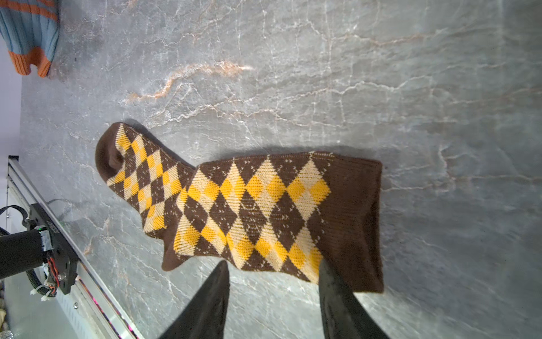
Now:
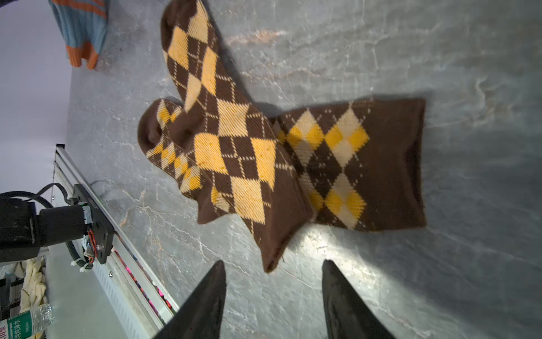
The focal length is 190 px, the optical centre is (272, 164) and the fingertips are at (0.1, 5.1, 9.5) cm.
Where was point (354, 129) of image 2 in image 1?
[316, 181]
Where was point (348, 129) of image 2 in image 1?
[309, 181]
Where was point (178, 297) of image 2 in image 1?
[148, 336]
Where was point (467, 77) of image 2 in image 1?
[430, 142]
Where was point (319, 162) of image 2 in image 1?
[282, 214]
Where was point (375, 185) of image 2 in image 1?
[336, 246]
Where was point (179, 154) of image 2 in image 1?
[143, 186]
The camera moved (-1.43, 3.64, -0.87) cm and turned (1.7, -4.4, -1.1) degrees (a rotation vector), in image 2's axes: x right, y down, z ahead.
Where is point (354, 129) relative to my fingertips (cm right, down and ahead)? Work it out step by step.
Match in image 1: (316, 181)
Lens distortion: small
Corrected for the turn = (316, 181) rotated by (-1.7, 4.4, 1.1) degrees = (331, 188)
Shift in y = 188 − 129 = 59 px
Pixels from centre = 188 − 164 = 24 px
Depth = (focal length × move down − pixels from centre × move ahead) ÷ shift = (190 × 3.64 − 24 × (-0.87)) ÷ 59 = (691.6 − (-20.88)) ÷ 59 = 712.48 ÷ 59 = 12.1 cm
Right of the camera ≈ 5.3 cm
Down from the camera ≈ -2.1 cm
From the fingertips = (right, down, depth) − fingertips = (5.3, -2.1, 12.1) − (0.1, 5.1, 9.5) = (5.2, -7.2, 2.6) cm
Between the fingers? no
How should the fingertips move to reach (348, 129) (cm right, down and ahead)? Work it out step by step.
Match in image 1: (309, 181)
Lens distortion: small
Corrected for the turn = (309, 181) rotated by (-1.7, 4.4, 1.1) degrees = (324, 188)
Shift in y = 188 − 129 = 59 px
Pixels from centre = 188 − 164 = 24 px
Depth = (focal length × move down − pixels from centre × move ahead) ÷ shift = (190 × 3.64 − 24 × (-0.87)) ÷ 59 = (691.6 − (-20.88)) ÷ 59 = 712.48 ÷ 59 = 12.1 cm
Right of the camera = (x − centre x) × depth ÷ focal length = (348 − 272) × 12.1 ÷ 190 = 4.8 cm
Down from the camera = (y − centre y) × depth ÷ focal length = (129 − 164) × 12.1 ÷ 190 = -2.2 cm
From the fingertips = (right, down, depth) − fingertips = (4.8, -2.2, 12.1) − (0.1, 5.1, 9.5) = (4.7, -7.3, 2.6) cm
Between the fingers? no
